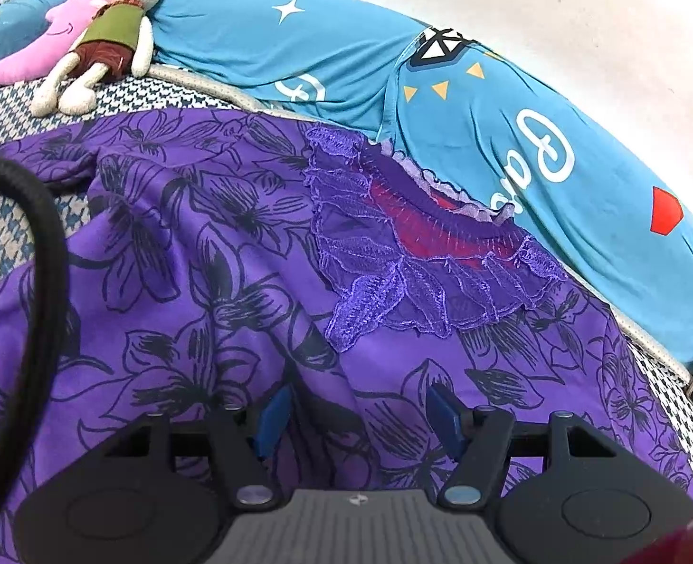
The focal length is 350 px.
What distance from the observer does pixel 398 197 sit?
0.31 m

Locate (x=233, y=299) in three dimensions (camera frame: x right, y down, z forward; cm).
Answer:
(-5.8, 0.9, 17.5)

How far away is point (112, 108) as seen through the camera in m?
0.33

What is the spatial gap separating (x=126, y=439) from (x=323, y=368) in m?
0.11

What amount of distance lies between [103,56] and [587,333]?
2.151ft

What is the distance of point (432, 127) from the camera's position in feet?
1.17

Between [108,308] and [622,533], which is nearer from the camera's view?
[622,533]

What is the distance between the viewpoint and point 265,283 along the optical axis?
17.8cm

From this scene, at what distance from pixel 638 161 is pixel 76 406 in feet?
1.77

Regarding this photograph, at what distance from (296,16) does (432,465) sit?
0.49 meters

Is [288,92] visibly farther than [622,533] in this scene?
Yes

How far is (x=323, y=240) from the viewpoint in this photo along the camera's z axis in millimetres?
249

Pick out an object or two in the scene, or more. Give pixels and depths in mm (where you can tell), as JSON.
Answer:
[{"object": "garment", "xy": [203, 272], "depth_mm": 190}, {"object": "teal sheet", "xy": [568, 120], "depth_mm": 305}, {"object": "black cable", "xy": [46, 282]}]

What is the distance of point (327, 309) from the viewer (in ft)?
0.70

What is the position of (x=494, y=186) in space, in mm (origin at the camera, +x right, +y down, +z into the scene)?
(161, -108, 357)

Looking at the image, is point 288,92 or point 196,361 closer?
point 196,361

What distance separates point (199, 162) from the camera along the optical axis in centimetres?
26.6

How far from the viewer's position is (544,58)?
0.34m
